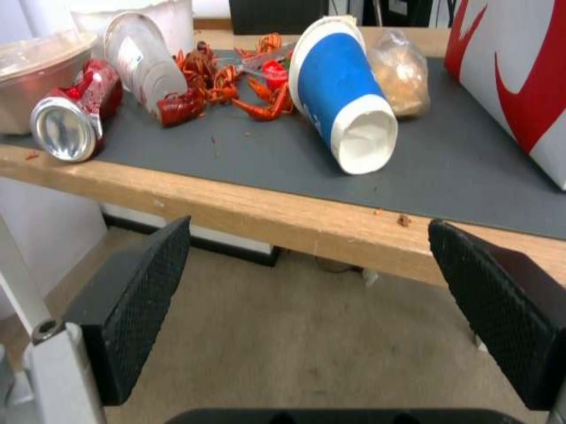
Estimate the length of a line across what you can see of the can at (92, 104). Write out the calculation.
True span ≈ 12.1 cm
Edges: (42, 147), (120, 82)
Span in the image = √((120 - 42)² + (147 - 82)²) = 102 px
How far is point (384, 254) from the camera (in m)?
0.212
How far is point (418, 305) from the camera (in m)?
1.121
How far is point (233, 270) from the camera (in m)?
1.284
